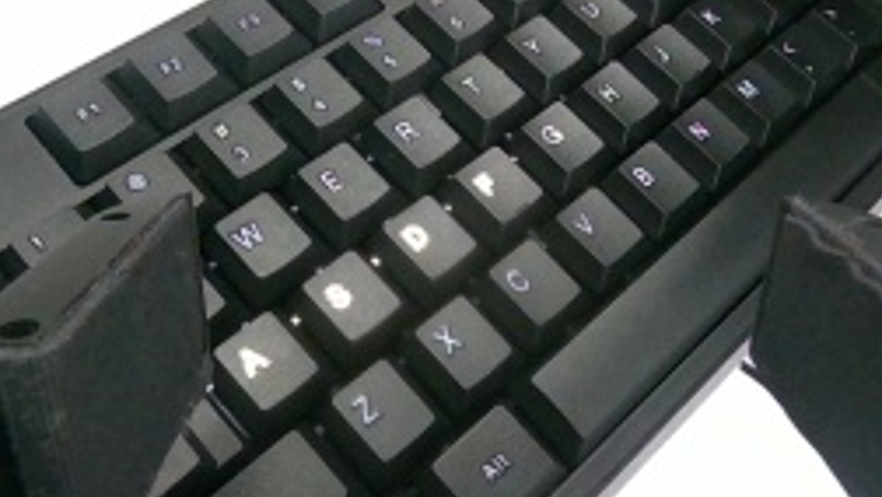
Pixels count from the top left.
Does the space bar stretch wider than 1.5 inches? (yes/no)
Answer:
No.
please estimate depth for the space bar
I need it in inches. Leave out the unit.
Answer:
5
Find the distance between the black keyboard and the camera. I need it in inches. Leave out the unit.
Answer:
6
